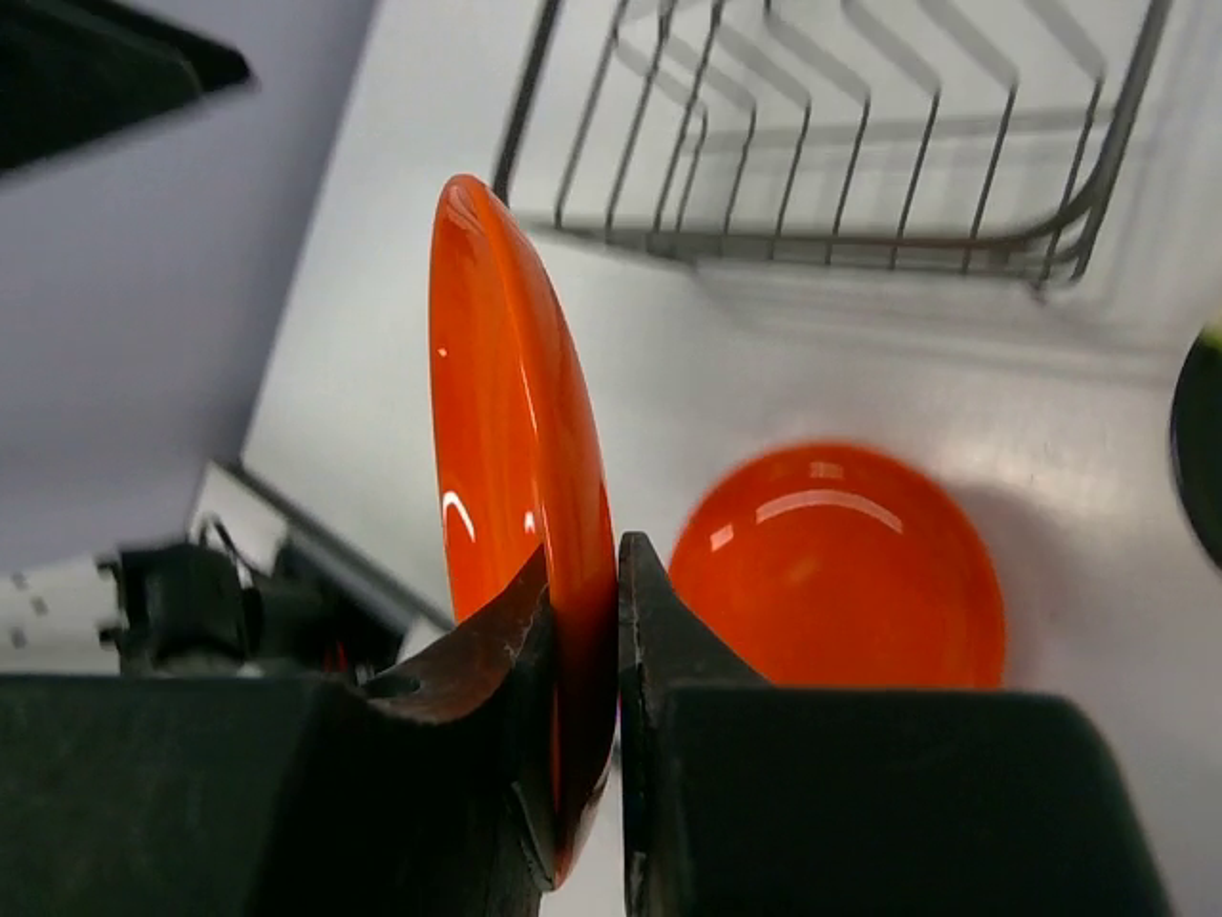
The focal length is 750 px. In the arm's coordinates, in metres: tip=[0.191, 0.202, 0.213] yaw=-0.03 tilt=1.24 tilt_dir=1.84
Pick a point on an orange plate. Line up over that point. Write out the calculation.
Orange plate: at (829, 562)
Going straight down, the gripper lands at: (938, 599)
Gap right in the image ≈ -0.045 m
Gap up in the image ≈ 0.018 m
Image right, in the arm's axes = (cos(yaw), sin(yaw)) = (cos(-0.03), sin(-0.03)) = (1.000, -0.030)
Image up, in the arm's axes = (-sin(yaw), cos(yaw)) = (0.030, 1.000)
Move = gap right · image right + gap up · image up = -0.045 · (1.000, -0.030) + 0.018 · (0.030, 1.000) = (-0.044, 0.019) m
Goal = tip + move = (0.191, 0.202) + (-0.044, 0.019) = (0.147, 0.221) m
Distance to move = √((-0.044)² + 0.019²) = 0.048 m
Lined up before the move (within 0.02 m)? 0.048 ≥ 0.02, so no
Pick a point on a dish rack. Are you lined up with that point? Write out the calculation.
Dish rack: at (871, 134)
Going straight down, the gripper lands at: (938, 599)
Gap right in the image ≈ -0.008 m
Gap up in the image ≈ 0.212 m
Image right, in the arm's axes = (cos(yaw), sin(yaw)) = (cos(-0.03), sin(-0.03)) = (1.000, -0.030)
Image up, in the arm's axes = (-sin(yaw), cos(yaw)) = (0.030, 1.000)
Move = gap right · image right + gap up · image up = -0.008 · (1.000, -0.030) + 0.212 · (0.030, 1.000) = (-0.002, 0.212) m
Goal = tip + move = (0.191, 0.202) + (-0.002, 0.212) = (0.189, 0.414) m
Distance to move = √((-0.002)² + 0.212²) = 0.212 m
Lined up (within 0.02 m)? 0.212 ≥ 0.02, so no
